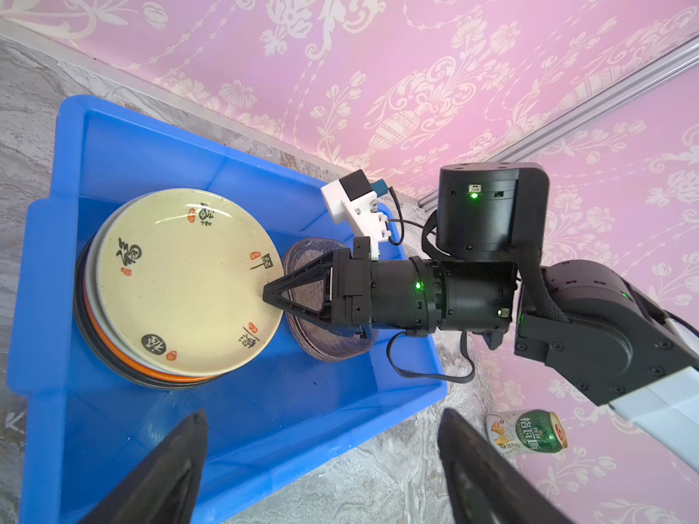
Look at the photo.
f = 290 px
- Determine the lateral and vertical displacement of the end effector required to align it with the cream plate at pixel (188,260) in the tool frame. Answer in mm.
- Shift 115 millimetres left and 30 millimetres down.
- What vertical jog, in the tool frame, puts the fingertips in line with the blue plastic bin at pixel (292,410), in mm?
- Move 182 millimetres down.
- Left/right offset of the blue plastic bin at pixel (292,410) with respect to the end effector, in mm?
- Best guess: 29 millimetres left.
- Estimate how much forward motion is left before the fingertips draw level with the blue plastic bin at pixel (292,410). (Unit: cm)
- About 14.6 centimetres.
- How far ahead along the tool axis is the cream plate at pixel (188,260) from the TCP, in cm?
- Approx. 16.8 centimetres.
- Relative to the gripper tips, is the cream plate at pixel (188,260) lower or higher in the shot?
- In the shot, the cream plate at pixel (188,260) appears higher than the gripper tips.
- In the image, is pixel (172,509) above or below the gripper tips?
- In the image, pixel (172,509) is below the gripper tips.
